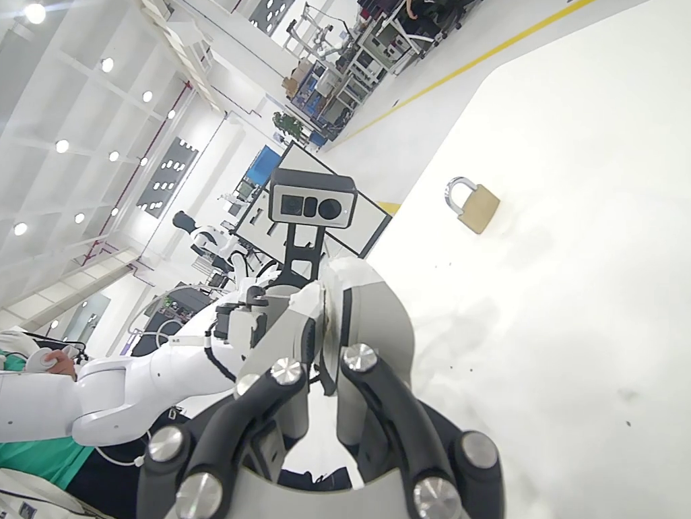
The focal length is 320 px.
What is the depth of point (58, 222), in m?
5.088
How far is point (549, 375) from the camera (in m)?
0.219
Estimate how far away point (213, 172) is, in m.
6.038
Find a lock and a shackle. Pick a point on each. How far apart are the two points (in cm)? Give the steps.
Lock: pixel (477, 211), depth: about 36.1 cm
Shackle: pixel (452, 182), depth: about 35.9 cm
Difference across the image: about 4.2 cm
Depth difference = 36.1 - 35.9 = 0.2 cm
Straight-line distance = sqrt(difference across the image^2 + depth difference^2) = sqrt(4.2^2 + 0.2^2) = 4.2 cm
